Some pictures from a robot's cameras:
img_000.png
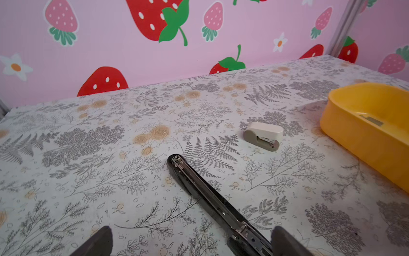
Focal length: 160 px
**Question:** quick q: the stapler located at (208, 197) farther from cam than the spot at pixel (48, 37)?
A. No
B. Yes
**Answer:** A

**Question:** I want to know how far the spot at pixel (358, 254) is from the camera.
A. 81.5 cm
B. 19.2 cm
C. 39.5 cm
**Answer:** B

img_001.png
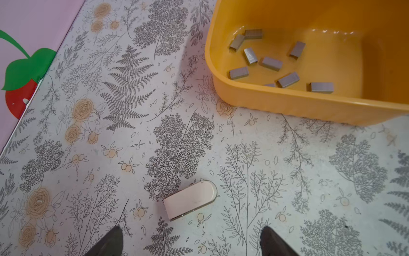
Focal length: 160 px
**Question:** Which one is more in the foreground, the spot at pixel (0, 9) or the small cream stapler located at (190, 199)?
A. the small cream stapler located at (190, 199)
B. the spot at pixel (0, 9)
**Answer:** A

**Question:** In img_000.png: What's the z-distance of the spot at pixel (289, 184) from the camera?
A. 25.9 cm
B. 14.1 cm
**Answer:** A

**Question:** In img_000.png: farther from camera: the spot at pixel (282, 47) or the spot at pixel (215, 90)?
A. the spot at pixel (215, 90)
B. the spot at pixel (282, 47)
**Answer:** B

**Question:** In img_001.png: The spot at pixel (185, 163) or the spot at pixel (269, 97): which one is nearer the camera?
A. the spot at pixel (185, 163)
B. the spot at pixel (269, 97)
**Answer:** B

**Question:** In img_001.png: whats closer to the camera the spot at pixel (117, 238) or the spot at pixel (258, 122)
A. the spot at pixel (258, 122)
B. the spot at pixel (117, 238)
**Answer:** B

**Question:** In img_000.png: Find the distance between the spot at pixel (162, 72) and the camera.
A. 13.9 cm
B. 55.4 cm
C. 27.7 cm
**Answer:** B

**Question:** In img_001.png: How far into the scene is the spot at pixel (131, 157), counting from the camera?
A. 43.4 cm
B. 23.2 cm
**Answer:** B

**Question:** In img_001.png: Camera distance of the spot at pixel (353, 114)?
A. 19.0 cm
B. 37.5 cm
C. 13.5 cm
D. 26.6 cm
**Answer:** A

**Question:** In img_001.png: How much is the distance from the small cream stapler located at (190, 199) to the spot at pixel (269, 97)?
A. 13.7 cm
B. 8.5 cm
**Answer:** A

